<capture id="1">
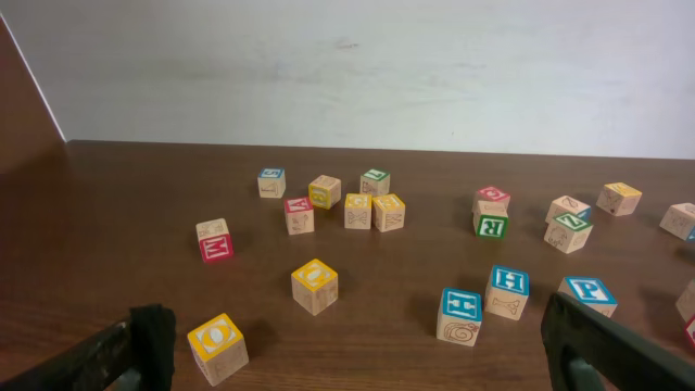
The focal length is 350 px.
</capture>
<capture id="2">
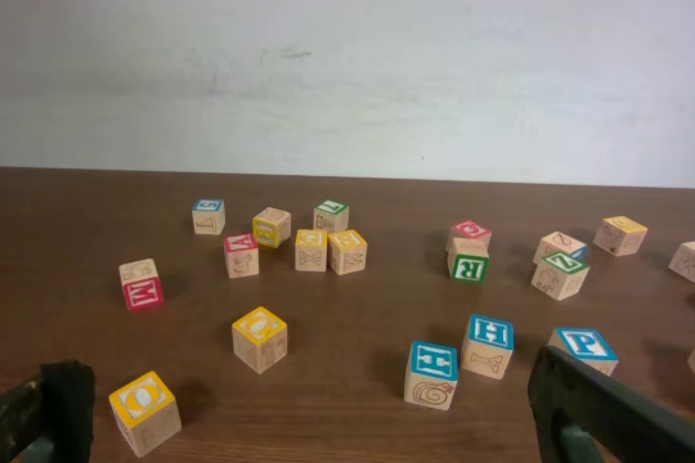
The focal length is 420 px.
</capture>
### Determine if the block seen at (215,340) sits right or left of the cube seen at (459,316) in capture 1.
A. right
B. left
B

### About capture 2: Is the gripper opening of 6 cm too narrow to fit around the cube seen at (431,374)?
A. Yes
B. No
B

